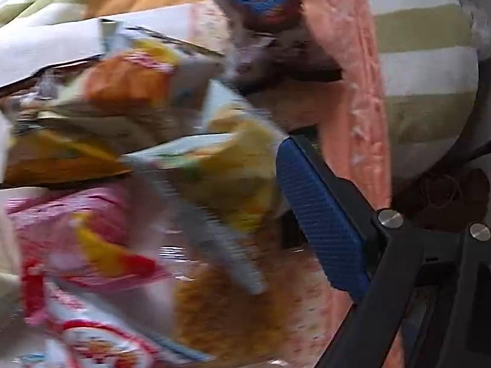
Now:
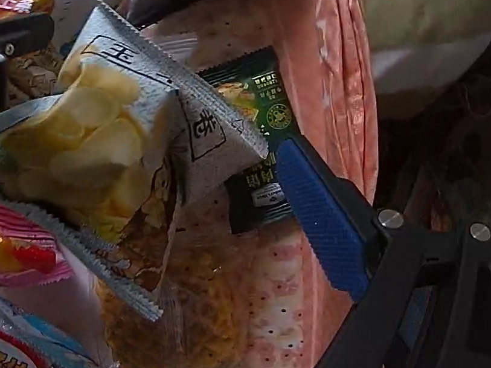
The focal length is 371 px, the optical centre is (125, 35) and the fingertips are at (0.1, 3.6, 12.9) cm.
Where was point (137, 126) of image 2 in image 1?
[272, 157]
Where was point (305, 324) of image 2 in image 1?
[327, 320]
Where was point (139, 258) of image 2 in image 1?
[258, 245]
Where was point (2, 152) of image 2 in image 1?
[191, 166]
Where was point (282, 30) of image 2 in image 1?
[324, 114]
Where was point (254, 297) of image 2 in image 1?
[291, 300]
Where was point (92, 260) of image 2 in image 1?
[227, 247]
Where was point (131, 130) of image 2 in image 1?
[270, 158]
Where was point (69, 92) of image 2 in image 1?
[237, 131]
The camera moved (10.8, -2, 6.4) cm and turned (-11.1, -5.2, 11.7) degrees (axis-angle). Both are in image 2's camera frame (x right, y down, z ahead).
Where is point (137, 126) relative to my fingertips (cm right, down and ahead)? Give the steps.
Same point in image 1: (272, 157)
Lens distortion: too large to triangulate
Depth by eye: about 13.1 cm
Right of the camera = (x - centre x) * depth / focal length = (137 - 125) * 13.1 / 371 = 0.4 cm
Down from the camera = (y - centre y) * depth / focal length = (126 - 35) * 13.1 / 371 = 3.2 cm
Offset = (right, down, depth) - fingertips = (0.4, 3.2, 13.1) - (0.1, 3.6, 12.9) = (0.3, -0.4, 0.2) cm
Between the fingers? yes
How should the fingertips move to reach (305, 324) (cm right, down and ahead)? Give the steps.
Same point in image 1: (327, 320)
Lens distortion: too large to triangulate
Depth by eye: about 14.0 cm
Right of the camera: about 10.0 cm
Down from the camera: about 16.1 cm
Offset = (right, down, depth) - fingertips = (10.0, 16.1, 14.0) - (0.1, 3.6, 12.9) = (9.9, 12.5, 1.1) cm
Between the fingers? no
